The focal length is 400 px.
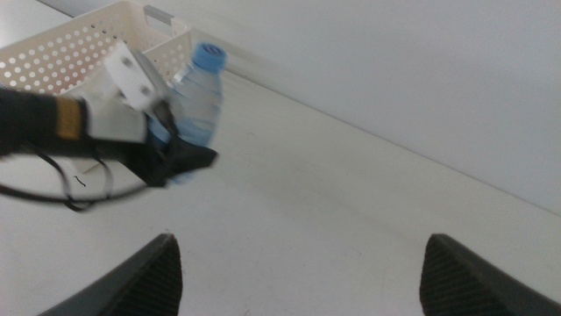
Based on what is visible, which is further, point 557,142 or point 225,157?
point 225,157

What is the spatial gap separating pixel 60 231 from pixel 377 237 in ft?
1.376

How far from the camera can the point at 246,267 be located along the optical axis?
1.612 ft

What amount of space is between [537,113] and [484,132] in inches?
2.82

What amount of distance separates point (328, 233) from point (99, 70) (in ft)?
1.104

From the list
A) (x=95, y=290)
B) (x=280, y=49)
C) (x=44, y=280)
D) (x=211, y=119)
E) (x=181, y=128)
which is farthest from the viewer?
(x=280, y=49)

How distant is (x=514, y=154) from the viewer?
1.767 ft

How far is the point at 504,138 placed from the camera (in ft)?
1.748

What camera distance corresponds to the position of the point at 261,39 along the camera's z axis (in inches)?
27.46

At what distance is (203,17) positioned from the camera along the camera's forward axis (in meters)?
0.757

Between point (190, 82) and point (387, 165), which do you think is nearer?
point (190, 82)

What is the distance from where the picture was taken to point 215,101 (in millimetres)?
424

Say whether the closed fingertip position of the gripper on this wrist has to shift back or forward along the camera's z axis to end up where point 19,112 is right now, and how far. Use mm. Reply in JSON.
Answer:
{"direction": "forward", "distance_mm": 177}

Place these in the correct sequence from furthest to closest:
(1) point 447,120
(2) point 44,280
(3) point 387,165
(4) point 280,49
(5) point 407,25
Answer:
1. (4) point 280,49
2. (3) point 387,165
3. (1) point 447,120
4. (5) point 407,25
5. (2) point 44,280

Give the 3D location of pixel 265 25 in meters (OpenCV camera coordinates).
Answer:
(-0.016, -0.229, 0.673)

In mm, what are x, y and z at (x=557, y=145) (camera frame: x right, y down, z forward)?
(353, -18, 495)

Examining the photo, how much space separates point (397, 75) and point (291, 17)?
0.192m

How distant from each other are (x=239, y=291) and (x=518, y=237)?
37.3 centimetres

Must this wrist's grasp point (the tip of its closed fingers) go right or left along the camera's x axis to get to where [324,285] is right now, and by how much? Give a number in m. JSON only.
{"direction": "right", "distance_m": 0.053}

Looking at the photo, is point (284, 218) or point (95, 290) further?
point (284, 218)

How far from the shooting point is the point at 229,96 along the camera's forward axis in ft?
2.470

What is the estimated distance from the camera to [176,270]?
0.115 meters

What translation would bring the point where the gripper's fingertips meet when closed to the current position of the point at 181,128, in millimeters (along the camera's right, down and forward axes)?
(-99, -63, 269)

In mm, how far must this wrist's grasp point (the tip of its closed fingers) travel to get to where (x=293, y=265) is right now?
388

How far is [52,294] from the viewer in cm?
46.2

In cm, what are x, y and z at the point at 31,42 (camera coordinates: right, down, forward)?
(-37.1, -17.9, 60.7)

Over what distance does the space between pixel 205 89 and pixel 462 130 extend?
374 mm
